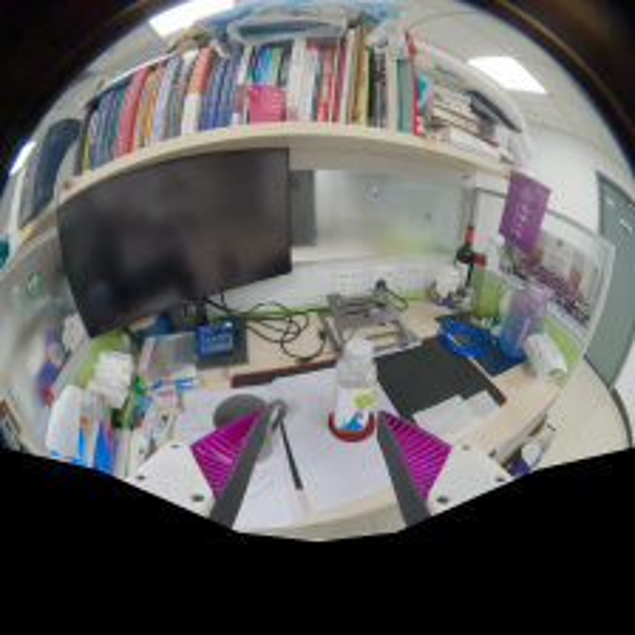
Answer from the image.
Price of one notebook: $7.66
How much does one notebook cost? $7.66
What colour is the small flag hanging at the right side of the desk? Purple
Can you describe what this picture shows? A gripper with two magenta-and-grey fingers reaches over a cluttered office desk with a monitor, papers, cables and a bottle, beneath a shelf full of books.
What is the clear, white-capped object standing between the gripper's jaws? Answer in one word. Bottle
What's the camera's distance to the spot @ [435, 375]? About 20.2 inches
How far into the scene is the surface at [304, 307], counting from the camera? About 29.6 inches
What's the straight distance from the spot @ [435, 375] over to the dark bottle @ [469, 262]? About 18.1 inches
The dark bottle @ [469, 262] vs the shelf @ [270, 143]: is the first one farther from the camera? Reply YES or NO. YES
